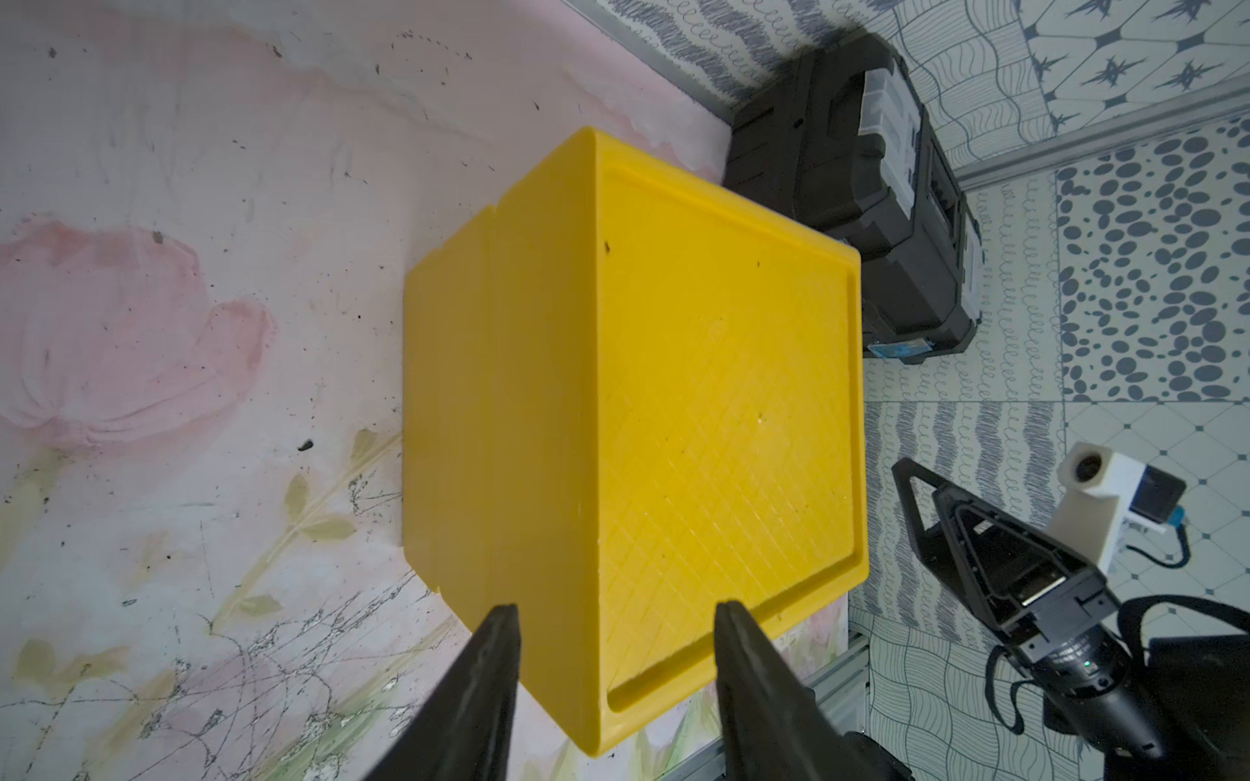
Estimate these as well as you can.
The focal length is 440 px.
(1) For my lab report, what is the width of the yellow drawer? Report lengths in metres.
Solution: approx. 0.291 m
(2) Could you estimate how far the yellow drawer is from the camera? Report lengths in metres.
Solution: approx. 0.157 m
